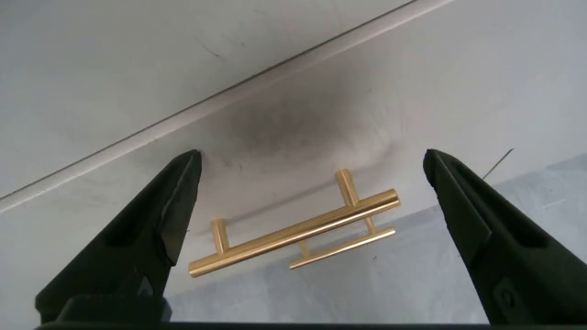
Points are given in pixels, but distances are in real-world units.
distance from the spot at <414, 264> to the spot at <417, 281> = 1.3 inches.
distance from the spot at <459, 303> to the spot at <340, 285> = 8.8 inches.
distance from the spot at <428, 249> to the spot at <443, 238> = 1.4 inches.
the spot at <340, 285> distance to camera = 24.3 inches.
